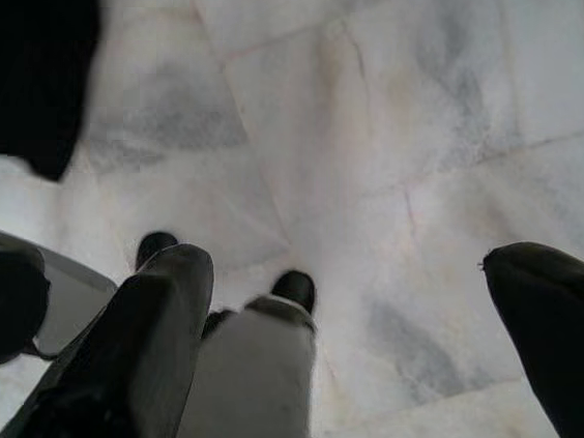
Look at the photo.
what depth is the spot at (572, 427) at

Around 75 mm.

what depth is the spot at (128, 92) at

Around 622 mm.

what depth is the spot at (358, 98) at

Around 608 mm.

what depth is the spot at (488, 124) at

Around 603 mm.

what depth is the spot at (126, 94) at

Around 622 mm.

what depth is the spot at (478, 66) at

Around 598 mm.

